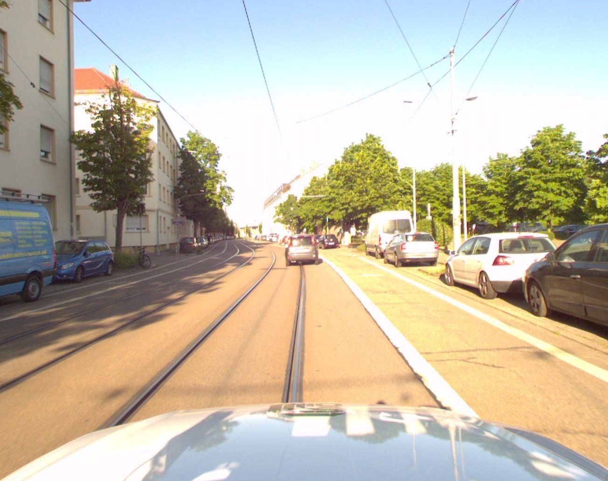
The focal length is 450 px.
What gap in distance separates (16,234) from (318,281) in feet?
27.4

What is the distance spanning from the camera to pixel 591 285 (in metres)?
6.51

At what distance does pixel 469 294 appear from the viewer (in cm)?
1090

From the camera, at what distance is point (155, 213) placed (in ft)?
136

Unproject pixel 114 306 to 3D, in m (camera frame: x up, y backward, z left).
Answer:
(-1.48, -10.30, 4.36)

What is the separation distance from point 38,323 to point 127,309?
5.95 feet

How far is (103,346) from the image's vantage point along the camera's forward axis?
646 centimetres

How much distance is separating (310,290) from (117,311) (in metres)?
4.96

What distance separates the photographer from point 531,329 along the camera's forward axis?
7121mm

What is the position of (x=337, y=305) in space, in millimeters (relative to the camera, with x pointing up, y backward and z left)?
(-1350, -9657, -703)

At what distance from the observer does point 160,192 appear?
44.8 metres

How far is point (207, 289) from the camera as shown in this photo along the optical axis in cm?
1296

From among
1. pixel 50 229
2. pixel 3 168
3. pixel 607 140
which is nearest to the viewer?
pixel 50 229

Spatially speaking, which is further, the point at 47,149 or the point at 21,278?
the point at 47,149

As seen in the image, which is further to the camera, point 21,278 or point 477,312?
point 21,278

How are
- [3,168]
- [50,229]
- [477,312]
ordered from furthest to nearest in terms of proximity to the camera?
[3,168]
[50,229]
[477,312]

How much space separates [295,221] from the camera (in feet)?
240

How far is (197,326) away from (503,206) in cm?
5226

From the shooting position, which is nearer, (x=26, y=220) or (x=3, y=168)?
(x=26, y=220)

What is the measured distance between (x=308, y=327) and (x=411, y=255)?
39.5 ft

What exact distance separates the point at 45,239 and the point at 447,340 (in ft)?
36.4

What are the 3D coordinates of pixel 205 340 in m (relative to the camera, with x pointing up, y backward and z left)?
(-1.47, -6.80, 1.49)

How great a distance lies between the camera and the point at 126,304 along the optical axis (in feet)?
35.0
